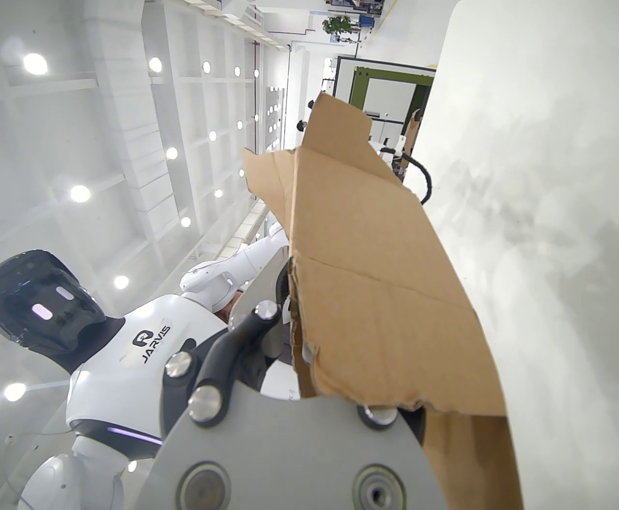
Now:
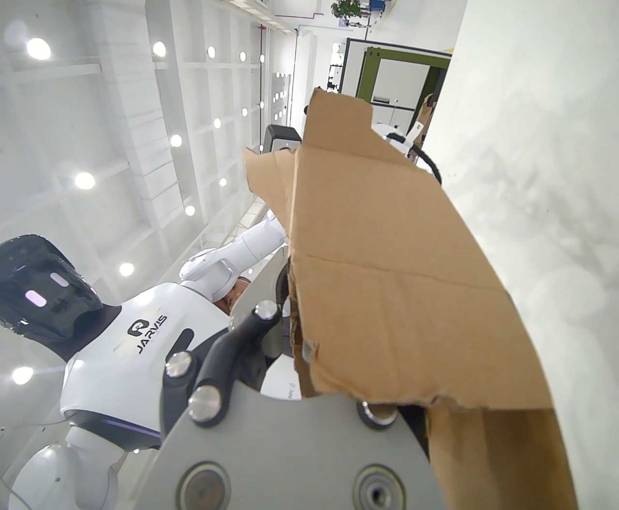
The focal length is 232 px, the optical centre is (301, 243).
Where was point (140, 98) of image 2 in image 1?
[136, 112]
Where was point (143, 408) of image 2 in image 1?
[149, 416]
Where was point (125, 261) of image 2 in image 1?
[120, 273]
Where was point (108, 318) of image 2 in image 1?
[112, 330]
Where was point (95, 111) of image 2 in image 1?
[92, 125]
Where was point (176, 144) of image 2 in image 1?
[172, 157]
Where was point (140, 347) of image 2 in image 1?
[145, 357]
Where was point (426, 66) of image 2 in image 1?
[413, 84]
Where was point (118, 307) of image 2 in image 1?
[121, 319]
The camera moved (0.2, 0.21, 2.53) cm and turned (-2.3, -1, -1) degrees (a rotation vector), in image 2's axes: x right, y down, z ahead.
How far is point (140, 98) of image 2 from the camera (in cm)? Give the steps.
Match in image 1: (136, 112)
Lens distortion: too large to triangulate
Estimated depth ~ 389.0 cm
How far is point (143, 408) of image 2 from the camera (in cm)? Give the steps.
Match in image 1: (149, 416)
Lens distortion: too large to triangulate
Estimated depth ~ 33.7 cm
